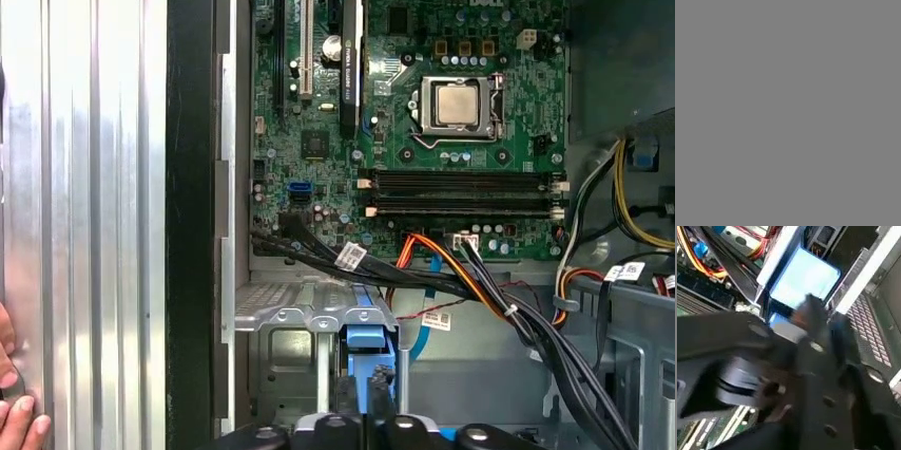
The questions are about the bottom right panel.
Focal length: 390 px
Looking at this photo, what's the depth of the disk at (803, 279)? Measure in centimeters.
17.5
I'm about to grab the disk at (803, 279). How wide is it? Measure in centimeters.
2.3
